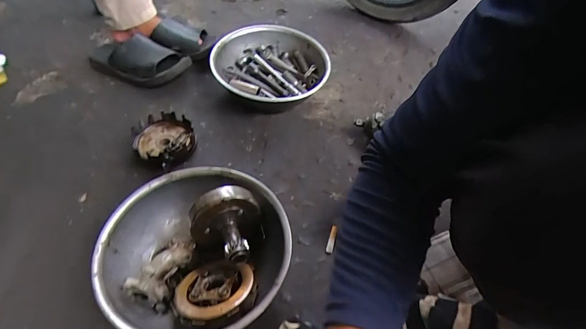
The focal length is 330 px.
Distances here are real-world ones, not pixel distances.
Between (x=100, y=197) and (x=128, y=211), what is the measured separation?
142 mm

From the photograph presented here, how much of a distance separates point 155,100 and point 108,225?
360 millimetres

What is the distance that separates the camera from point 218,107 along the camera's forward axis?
747 mm

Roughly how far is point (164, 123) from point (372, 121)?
42.2 centimetres

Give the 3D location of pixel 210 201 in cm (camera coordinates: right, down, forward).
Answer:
(-11.6, 5.3, 46.4)

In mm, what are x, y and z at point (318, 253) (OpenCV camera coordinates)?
(42, 148, 542)

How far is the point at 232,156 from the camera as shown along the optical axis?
66.0 centimetres

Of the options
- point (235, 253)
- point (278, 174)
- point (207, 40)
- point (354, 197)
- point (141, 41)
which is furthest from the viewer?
point (207, 40)

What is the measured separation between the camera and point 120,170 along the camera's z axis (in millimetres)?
608

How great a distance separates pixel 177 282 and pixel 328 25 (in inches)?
32.03

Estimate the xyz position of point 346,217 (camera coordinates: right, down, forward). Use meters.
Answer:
(0.049, 0.049, 0.301)

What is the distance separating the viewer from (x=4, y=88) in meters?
0.78

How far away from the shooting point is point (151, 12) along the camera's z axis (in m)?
0.81

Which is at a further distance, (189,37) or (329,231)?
(189,37)

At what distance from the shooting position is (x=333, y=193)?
62.6 cm

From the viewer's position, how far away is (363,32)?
3.251 ft

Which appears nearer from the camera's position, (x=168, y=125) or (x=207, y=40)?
(x=168, y=125)

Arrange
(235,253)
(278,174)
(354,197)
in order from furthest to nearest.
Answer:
(278,174)
(235,253)
(354,197)

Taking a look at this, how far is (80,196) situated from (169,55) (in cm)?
37.6

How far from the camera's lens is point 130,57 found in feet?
2.55

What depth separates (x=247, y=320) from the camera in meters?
0.40

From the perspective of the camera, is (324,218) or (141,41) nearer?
(324,218)

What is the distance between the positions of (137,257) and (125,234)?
1.60 inches
